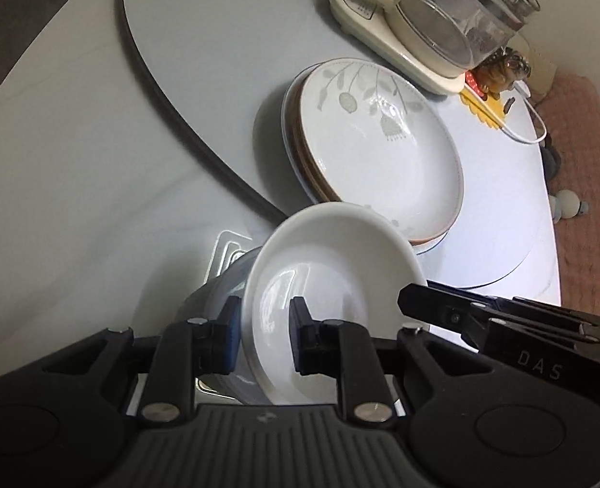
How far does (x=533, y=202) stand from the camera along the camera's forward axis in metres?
0.521

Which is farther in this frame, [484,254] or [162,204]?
[484,254]

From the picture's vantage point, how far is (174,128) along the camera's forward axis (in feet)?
0.950

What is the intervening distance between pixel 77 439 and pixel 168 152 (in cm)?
26.9

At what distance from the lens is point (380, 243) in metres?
0.189

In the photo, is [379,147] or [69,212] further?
[379,147]

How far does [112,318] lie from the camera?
23.0cm

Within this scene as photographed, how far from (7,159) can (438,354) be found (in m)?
0.313

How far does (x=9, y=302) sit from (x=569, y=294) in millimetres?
1689

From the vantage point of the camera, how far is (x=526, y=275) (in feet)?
1.581

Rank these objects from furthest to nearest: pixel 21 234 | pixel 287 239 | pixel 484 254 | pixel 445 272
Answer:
pixel 484 254 > pixel 445 272 > pixel 21 234 > pixel 287 239

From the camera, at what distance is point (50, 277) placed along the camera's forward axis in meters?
0.215

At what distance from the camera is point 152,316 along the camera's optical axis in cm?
24.4

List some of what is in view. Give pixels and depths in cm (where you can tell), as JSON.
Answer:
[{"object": "blue-sided bowl", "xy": [220, 300]}, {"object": "grey turntable", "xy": [220, 39], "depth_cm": 31.5}, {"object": "white bowl", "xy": [331, 285], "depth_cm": 19.6}]

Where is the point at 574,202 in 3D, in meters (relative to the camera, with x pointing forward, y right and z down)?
(1.241, 1.214, -0.157)

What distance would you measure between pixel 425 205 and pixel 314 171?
12.9cm

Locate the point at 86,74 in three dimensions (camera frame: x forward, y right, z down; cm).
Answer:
(26.2, -19.4, -15.4)

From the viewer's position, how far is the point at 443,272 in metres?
0.360
